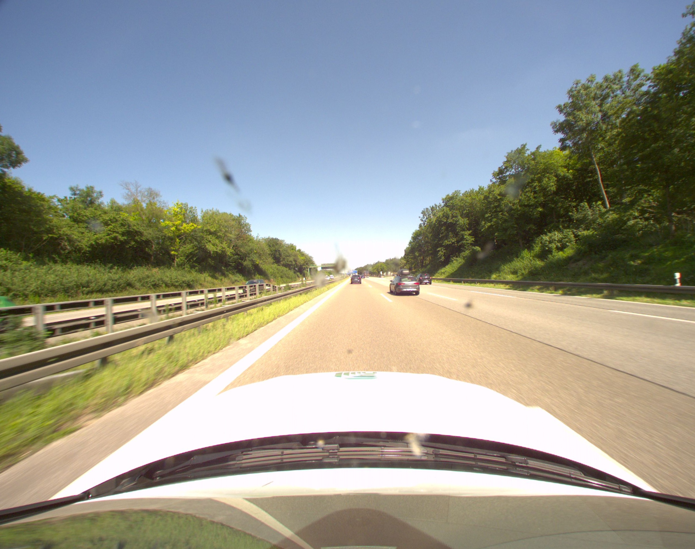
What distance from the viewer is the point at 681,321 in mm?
7337

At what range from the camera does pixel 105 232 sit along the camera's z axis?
3015cm

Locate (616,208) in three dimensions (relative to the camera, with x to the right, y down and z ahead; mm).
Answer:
(20952, -5018, 20642)

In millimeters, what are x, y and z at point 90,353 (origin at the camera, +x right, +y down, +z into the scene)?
(-3431, 1041, 3411)

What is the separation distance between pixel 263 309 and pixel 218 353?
4.61 meters

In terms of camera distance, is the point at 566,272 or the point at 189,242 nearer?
the point at 566,272

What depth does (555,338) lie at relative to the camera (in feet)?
18.6

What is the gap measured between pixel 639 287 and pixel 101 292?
42180mm

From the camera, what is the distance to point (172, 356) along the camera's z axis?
4139 millimetres

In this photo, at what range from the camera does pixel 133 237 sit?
33558 millimetres

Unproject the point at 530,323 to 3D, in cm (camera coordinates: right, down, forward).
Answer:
(515, 143, 753)

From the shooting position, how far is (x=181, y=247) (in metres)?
45.6

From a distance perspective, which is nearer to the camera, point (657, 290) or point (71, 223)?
point (657, 290)

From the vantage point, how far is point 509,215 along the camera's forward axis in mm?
32844

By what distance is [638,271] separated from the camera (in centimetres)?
1664

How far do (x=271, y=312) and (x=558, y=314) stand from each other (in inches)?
391

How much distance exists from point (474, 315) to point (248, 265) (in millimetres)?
66116

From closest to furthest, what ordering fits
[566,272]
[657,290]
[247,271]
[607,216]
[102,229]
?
[657,290] → [566,272] → [607,216] → [102,229] → [247,271]

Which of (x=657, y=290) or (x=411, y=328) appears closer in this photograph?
(x=411, y=328)

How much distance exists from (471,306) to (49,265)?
120ft

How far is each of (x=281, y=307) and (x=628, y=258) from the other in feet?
76.7

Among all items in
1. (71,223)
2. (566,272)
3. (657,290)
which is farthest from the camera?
(71,223)

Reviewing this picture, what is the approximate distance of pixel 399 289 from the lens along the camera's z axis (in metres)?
17.2
